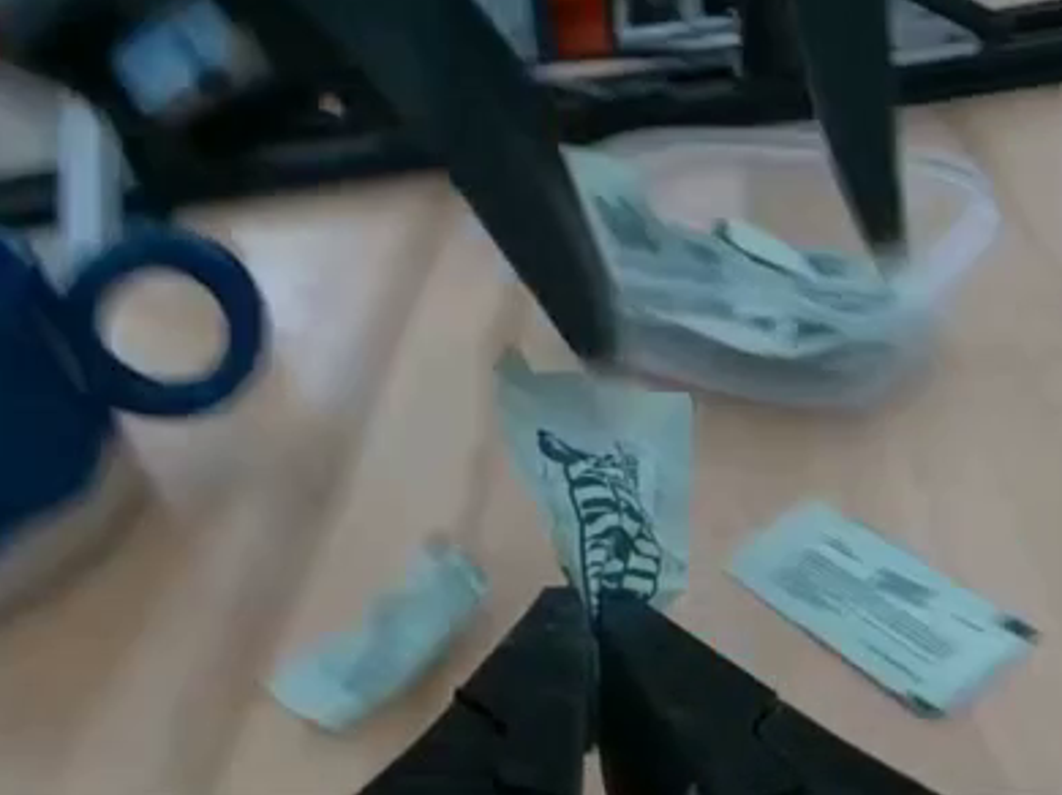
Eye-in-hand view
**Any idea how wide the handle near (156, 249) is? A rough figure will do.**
My estimate is 6 centimetres.

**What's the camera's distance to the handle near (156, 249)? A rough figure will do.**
About 27 centimetres from the camera.

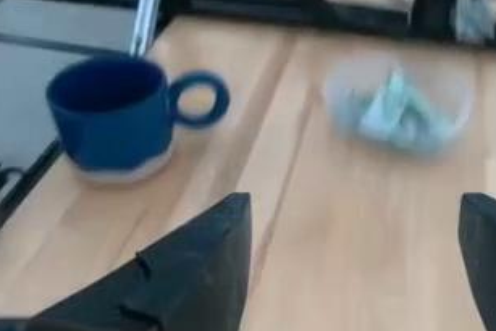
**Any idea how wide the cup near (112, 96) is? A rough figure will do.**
My estimate is 16 centimetres.

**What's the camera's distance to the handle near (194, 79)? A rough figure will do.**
About 50 centimetres from the camera.

